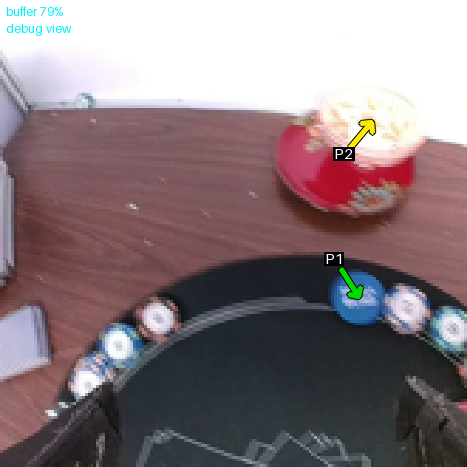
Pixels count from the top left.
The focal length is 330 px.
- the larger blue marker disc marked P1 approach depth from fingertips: 17.0 cm
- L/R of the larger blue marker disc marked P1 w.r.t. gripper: right
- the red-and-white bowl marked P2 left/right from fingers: right by 12.9 cm
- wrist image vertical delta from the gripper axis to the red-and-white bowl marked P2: up by 6.1 cm
